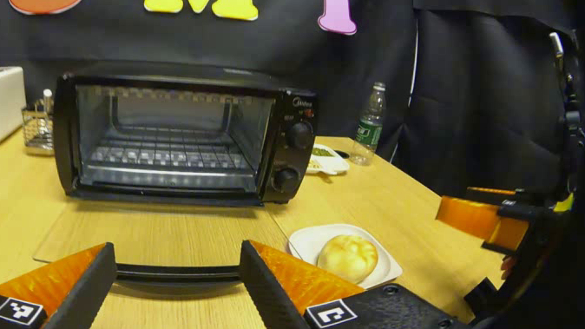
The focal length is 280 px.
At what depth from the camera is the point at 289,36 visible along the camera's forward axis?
0.73 metres

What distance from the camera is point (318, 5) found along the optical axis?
73.8 centimetres

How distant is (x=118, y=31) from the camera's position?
506mm

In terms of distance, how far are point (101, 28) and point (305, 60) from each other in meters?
0.59

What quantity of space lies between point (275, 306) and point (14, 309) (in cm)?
9.5

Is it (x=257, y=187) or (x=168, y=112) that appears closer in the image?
(x=257, y=187)

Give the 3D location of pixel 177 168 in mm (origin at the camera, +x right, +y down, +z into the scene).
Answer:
(-155, 9, 354)

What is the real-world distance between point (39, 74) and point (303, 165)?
0.68 m

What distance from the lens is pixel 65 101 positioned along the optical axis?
0.697 ft

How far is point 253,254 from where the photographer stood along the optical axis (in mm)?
135

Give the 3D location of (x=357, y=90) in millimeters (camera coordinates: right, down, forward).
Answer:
(241, -273, 927)

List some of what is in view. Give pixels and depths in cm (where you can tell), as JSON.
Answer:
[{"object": "wire rack", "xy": [38, 127]}, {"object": "black electric oven", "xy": [189, 135], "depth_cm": 47.1}]

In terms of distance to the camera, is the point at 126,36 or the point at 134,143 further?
the point at 126,36

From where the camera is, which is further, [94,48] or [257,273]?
[94,48]

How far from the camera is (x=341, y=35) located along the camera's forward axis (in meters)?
0.81

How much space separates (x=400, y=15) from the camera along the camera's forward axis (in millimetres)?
853

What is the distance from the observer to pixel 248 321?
212 millimetres

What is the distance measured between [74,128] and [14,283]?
252 millimetres
